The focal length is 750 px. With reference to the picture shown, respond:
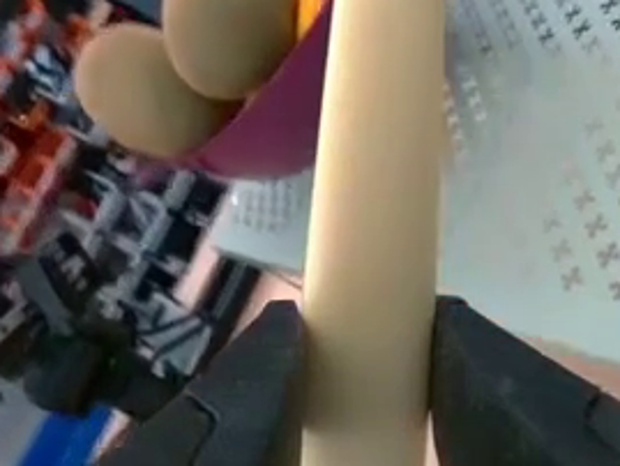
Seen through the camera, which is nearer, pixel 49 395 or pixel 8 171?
pixel 49 395

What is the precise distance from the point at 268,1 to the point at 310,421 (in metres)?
0.195

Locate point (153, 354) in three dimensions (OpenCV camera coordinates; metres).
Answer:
(-0.153, 0.117, 0.722)

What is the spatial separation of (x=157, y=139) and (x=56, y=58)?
203.9cm

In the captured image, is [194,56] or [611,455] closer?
[611,455]

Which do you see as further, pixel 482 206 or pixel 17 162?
pixel 17 162

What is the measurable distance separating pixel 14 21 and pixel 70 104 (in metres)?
0.286

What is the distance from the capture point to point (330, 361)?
10.0 centimetres

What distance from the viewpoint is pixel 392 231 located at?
0.098 metres

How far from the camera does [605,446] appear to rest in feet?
0.211

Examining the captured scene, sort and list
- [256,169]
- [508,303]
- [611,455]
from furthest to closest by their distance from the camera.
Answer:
[256,169] → [508,303] → [611,455]

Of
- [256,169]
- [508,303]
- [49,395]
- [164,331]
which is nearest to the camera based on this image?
[508,303]

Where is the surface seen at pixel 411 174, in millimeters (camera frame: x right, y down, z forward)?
(13, -8, 99)

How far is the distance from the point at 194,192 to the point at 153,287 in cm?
32.9

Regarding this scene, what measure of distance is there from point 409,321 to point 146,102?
0.218 metres

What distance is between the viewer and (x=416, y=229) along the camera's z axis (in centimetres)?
9.9

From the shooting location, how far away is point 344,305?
0.099 m

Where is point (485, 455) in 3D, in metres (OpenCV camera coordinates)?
(0.019, 0.024, 0.080)

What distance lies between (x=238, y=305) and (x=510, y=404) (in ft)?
2.109

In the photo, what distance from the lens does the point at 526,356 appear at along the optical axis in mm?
85

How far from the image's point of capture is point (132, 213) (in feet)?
7.596

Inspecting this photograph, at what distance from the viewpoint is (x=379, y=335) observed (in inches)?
3.88

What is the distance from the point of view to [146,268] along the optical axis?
2.350 metres
